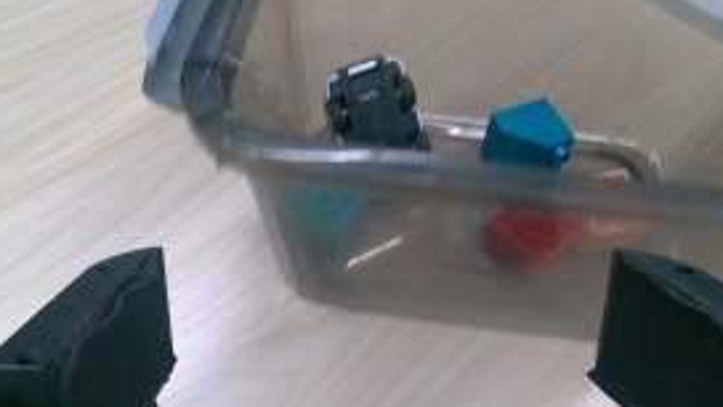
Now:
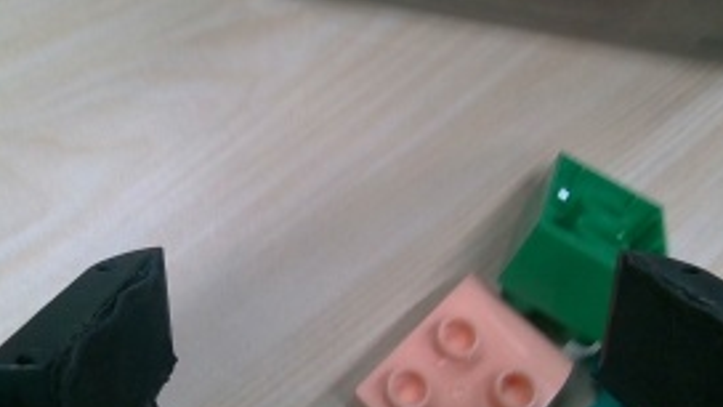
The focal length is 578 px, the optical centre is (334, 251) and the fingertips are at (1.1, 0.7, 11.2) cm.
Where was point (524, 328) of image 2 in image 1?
out of view
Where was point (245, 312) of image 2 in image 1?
out of view
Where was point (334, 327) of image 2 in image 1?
out of view
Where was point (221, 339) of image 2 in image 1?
out of view
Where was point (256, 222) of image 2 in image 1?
out of view
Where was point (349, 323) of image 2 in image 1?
out of view
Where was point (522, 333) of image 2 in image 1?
out of view
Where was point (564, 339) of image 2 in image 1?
out of view
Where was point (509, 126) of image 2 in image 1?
[472, 402]
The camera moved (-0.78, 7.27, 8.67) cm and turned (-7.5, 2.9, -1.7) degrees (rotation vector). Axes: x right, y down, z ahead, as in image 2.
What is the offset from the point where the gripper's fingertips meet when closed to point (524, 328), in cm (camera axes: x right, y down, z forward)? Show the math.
Same point in image 1: out of view, so can't triangulate
Estimated depth ≈ 13.0 cm
Right of the camera = (x - centre x) * depth / focal length = (524 - 334) * 13.0 / 578 = 4.3 cm
Down from the camera = (y - centre y) * depth / focal length = (328 - 251) * 13.0 / 578 = 1.7 cm
Offset = (right, down, depth) - fingertips = (4.3, 1.7, 13.0) - (1.1, 0.7, 11.2) = (3.2, 1.0, 1.8) cm
Would the fingertips close on that exact spot? maybe
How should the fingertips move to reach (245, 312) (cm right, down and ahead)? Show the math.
Same point in image 1: out of view, so can't triangulate
Estimated depth ≈ 14.5 cm
Right of the camera = (x - centre x) * depth / focal length = (245 - 334) * 14.5 / 578 = -2.2 cm
Down from the camera = (y - centre y) * depth / focal length = (312 - 251) * 14.5 / 578 = 1.5 cm
Offset = (right, down, depth) - fingertips = (-2.2, 1.5, 14.5) - (1.1, 0.7, 11.2) = (-3.3, 0.8, 3.3) cm
Would the fingertips close on that exact spot? no
